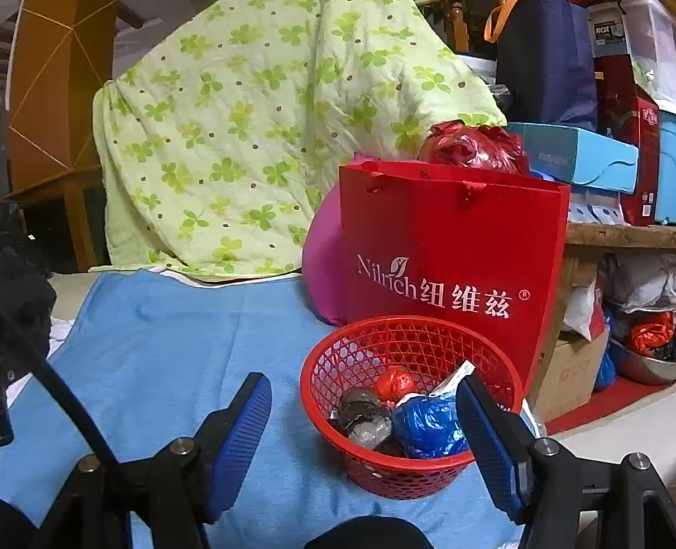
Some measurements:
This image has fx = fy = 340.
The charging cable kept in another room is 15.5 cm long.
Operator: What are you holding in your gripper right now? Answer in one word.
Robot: Nothing
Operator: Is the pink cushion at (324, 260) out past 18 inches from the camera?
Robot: yes
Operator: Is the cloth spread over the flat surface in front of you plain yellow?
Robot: No, it's blue
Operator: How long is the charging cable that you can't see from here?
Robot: The charging cable is 15.5 cm long.
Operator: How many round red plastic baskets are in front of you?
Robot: Just one
